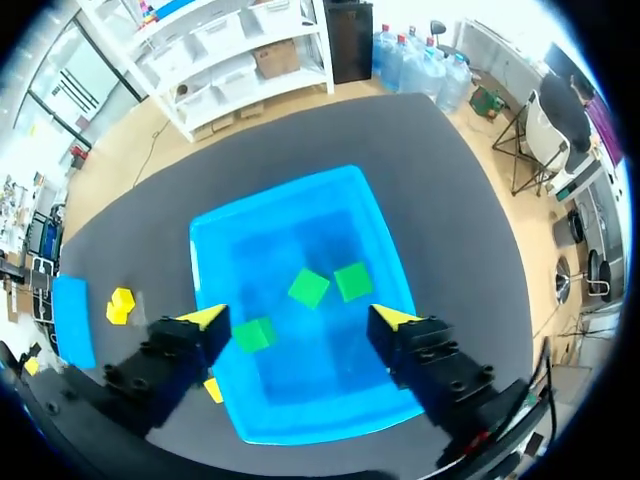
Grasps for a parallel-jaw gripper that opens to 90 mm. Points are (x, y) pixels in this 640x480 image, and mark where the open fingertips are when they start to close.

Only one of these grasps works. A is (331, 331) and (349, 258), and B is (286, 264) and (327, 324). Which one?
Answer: B

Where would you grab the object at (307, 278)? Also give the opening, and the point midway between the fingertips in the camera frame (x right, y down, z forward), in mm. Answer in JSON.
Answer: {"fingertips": [[290, 276], [334, 300]], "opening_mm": 51, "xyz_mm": [4, 55, 209]}

